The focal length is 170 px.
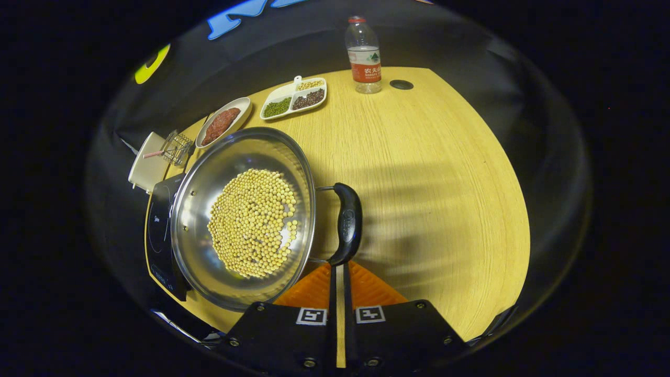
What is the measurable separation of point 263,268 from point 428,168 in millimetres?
280

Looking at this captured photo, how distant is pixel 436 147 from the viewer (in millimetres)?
219

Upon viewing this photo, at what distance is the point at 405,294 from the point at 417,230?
0.092 m

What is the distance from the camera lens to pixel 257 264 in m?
0.196

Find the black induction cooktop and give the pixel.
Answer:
[158, 229]

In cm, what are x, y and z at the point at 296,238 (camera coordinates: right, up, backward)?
(-5.0, -6.6, -20.2)

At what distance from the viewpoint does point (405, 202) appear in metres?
0.199

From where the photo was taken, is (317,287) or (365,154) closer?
(317,287)

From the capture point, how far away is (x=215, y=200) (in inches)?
9.89

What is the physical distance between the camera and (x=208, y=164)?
232 millimetres

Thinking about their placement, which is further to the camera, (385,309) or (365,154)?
(365,154)

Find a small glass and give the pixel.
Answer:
(177,147)

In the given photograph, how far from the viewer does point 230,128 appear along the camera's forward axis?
30.8 cm

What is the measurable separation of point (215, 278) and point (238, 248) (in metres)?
0.077

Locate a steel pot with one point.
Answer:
(194, 229)

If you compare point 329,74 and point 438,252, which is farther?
point 329,74

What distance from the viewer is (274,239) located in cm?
20.7

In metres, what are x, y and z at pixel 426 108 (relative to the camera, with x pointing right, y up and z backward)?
(0.178, 0.187, -0.253)

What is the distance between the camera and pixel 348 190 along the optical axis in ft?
0.498
